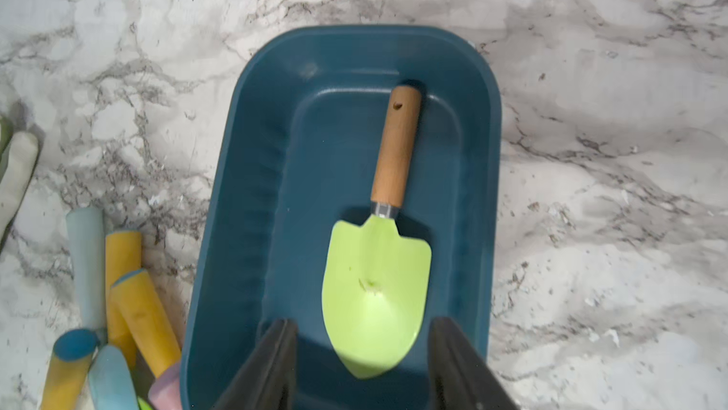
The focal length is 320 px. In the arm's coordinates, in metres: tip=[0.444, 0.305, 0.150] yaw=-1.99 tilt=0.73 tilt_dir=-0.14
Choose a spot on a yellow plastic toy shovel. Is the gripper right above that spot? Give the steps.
Yellow plastic toy shovel: pixel (375, 278)
Spot straight below the gripper: (399, 286)
Error right in the image ≈ -0.016 m
Error up in the image ≈ 0.005 m
Image right, in the arm's axes = (cos(yaw), sin(yaw)) = (cos(-1.99), sin(-1.99)) = (-0.407, -0.913)
Image up, in the arm's axes = (-sin(yaw), cos(yaw)) = (0.913, -0.407)
Move = error right · image right + error up · image up = -0.016 · (-0.407, -0.913) + 0.005 · (0.913, -0.407) = (0.011, 0.013) m
Goal = tip + move = (0.444, 0.305) + (0.011, 0.013) = (0.455, 0.318) m
Length of the move = √(0.011² + 0.013²) = 0.017 m
Lined up (within 0.02 m)? 0.017 < 0.02, so yes
